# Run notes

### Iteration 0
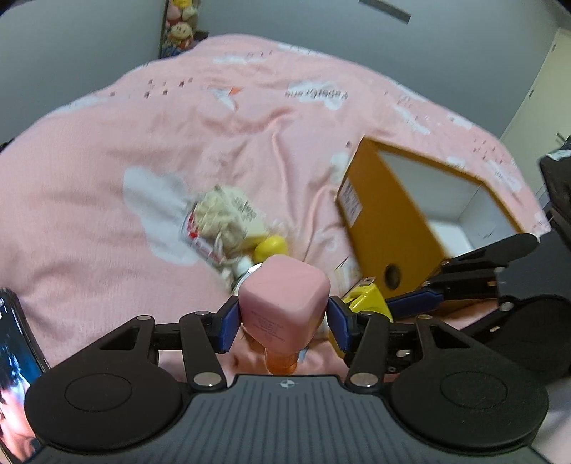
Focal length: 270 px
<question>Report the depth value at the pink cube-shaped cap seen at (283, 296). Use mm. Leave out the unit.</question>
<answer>126</answer>
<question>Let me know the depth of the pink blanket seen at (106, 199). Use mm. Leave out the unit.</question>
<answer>168</answer>

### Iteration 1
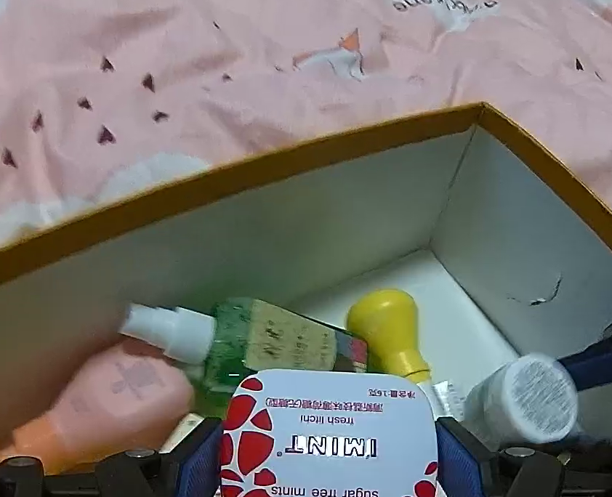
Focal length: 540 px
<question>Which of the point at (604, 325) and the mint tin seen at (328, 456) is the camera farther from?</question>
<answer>point at (604, 325)</answer>

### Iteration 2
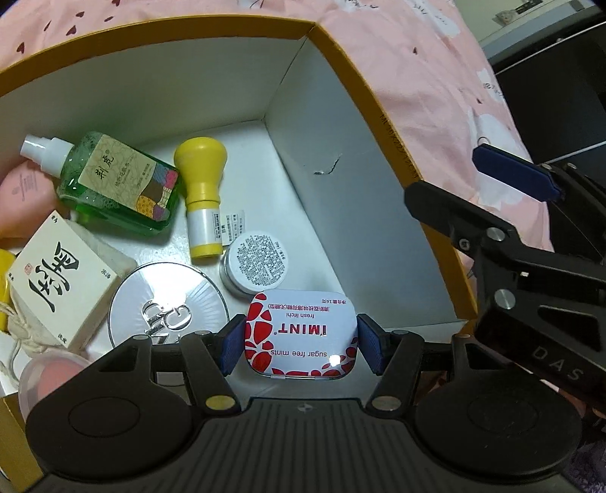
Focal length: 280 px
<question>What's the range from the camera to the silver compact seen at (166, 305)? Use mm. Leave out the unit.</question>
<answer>147</answer>
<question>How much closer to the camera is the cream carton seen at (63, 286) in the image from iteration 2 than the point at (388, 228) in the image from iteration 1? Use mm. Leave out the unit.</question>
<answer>176</answer>
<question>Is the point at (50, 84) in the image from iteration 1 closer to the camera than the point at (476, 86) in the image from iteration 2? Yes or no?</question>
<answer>Yes</answer>
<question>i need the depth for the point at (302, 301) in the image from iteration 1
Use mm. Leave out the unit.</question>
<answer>296</answer>
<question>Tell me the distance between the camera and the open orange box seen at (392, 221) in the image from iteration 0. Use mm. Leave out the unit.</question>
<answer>269</answer>
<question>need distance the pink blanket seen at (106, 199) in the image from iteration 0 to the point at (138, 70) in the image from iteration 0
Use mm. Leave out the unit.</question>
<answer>606</answer>
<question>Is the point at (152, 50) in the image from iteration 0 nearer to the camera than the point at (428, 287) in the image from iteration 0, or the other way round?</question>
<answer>point at (428, 287) in the image from iteration 0</answer>
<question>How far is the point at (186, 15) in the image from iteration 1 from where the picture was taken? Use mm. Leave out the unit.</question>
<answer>410</answer>
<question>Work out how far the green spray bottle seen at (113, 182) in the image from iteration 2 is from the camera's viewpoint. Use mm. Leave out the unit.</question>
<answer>135</answer>
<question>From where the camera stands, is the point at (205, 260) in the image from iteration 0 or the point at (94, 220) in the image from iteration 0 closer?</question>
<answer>point at (94, 220) in the image from iteration 0</answer>
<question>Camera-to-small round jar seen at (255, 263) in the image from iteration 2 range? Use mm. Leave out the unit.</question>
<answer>174</answer>
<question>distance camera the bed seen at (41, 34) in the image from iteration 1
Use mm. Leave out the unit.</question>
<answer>381</answer>
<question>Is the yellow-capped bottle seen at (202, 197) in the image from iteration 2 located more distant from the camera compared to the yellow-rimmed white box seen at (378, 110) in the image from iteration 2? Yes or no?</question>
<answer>Yes</answer>
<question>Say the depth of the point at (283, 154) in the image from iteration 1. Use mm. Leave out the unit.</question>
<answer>211</answer>
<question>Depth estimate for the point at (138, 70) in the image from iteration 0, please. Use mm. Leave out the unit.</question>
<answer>524</answer>
